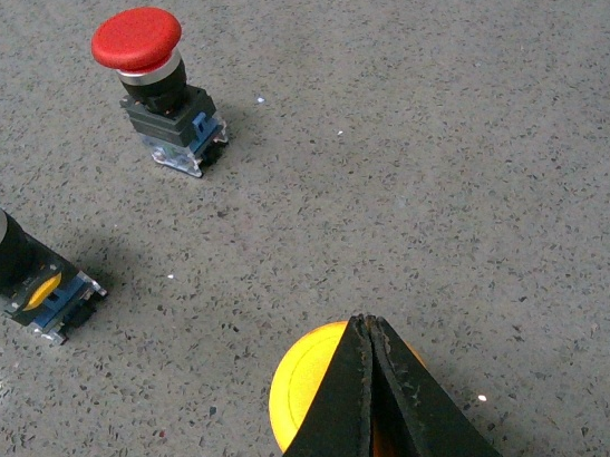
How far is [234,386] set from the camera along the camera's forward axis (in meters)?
0.174

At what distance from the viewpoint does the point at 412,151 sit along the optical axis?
0.226 meters

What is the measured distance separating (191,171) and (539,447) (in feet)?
0.635

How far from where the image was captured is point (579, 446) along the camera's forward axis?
0.487 feet

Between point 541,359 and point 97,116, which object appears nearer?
point 541,359

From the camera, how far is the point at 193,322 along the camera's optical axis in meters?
0.191

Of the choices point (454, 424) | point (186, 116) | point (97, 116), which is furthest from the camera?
point (97, 116)

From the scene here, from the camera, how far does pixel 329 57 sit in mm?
273

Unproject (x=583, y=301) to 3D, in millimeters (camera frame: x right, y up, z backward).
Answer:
(112, -29, -174)

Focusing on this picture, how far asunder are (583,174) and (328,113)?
0.132m

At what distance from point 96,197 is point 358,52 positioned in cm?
17.4

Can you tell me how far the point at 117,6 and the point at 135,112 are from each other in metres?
0.185

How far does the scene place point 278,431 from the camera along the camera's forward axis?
0.095m

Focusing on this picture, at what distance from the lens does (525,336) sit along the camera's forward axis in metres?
0.170

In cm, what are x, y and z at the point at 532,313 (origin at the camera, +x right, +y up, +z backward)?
(9.1, -3.4, -17.4)

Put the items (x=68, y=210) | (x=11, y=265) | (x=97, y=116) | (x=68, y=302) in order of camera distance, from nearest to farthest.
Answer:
(x=11, y=265), (x=68, y=302), (x=68, y=210), (x=97, y=116)

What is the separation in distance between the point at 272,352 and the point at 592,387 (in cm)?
12.0

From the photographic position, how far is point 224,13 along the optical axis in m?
0.313

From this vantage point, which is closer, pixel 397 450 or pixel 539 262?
pixel 397 450

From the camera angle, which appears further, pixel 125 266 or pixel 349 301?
pixel 125 266

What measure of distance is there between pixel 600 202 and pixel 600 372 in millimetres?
79

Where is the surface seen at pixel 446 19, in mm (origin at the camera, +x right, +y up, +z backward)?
(90, 133, -279)

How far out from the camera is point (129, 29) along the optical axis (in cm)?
18.4
